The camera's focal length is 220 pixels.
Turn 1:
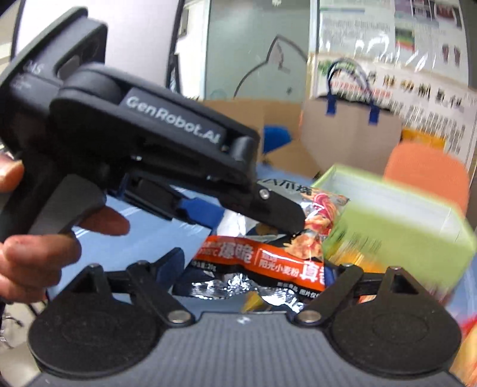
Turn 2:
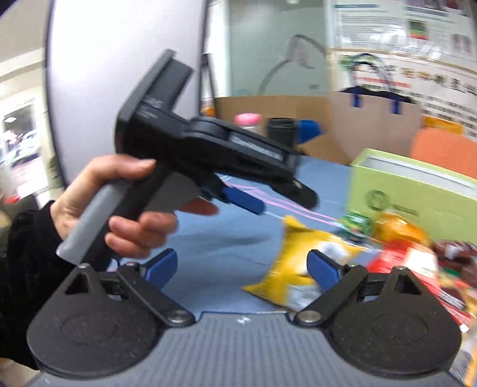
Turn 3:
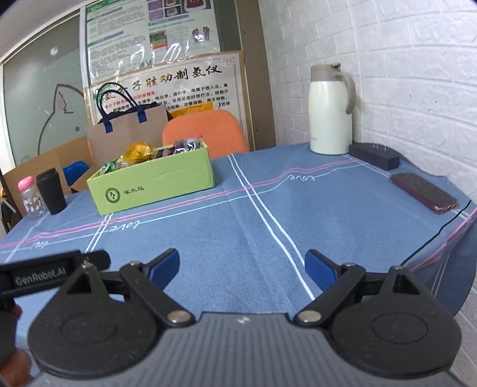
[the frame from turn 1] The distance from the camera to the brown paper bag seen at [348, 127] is 0.793m.
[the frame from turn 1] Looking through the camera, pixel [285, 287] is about 0.119m away.
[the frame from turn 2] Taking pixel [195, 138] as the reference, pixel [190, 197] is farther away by 0.042m.
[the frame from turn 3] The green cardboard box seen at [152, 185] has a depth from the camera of 0.442m.
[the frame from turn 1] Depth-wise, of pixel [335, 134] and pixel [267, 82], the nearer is pixel [335, 134].
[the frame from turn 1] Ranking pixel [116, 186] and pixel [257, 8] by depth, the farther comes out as pixel [257, 8].
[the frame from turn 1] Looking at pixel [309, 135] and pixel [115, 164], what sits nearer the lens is pixel [115, 164].
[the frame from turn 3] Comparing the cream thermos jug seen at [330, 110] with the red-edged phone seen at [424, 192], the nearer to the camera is the red-edged phone.
